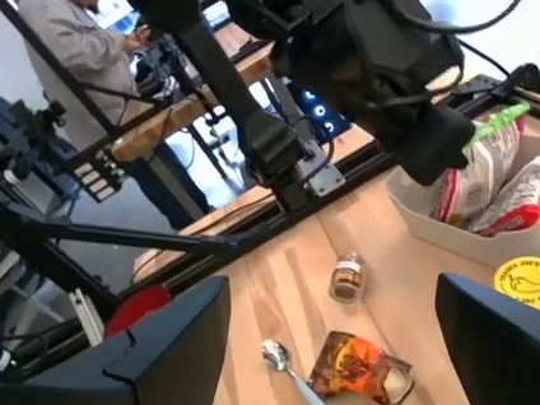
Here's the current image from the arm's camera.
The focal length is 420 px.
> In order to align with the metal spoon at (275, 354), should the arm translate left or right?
The answer is left.
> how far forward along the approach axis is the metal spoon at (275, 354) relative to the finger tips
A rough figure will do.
Approximately 12 in.
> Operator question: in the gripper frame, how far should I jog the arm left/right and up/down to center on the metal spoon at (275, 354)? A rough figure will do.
You'd move 2 in to the left and 10 in down.
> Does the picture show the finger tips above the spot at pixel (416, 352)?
Yes.
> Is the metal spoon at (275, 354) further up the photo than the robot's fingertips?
No.
